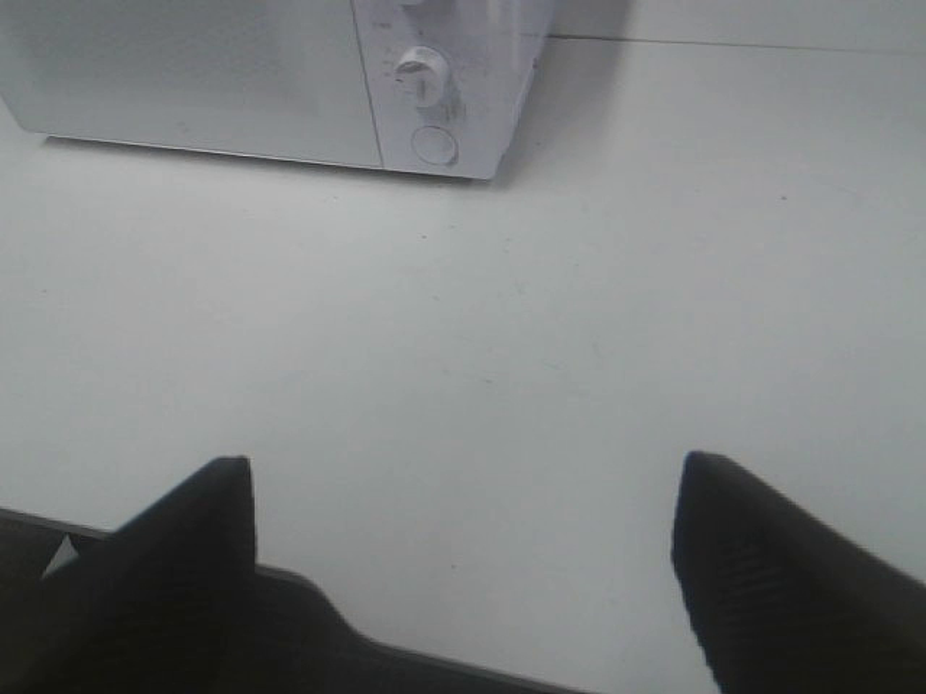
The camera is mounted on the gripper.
need distance the power knob at (423,71) to the round button at (431,143)
(in cm) 7.3 centimetres
Am I right that the round button at (431,143) is wider than 2 centimetres? Yes
Before I do anything, I need to know how wide the power knob at (423,71) is. (in cm) 3.8 centimetres
What's the distance to the round button at (431,143) from the camera position (cm)? 54.9 centimetres
